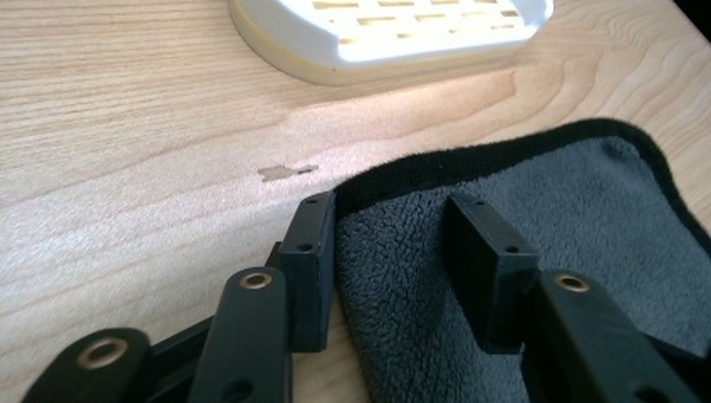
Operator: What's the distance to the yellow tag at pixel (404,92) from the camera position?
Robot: no yellow tag in this image
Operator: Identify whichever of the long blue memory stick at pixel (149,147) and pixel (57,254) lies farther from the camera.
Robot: can't see any long blue memory stick
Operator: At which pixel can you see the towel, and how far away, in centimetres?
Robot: (587,193), 16.2 centimeters
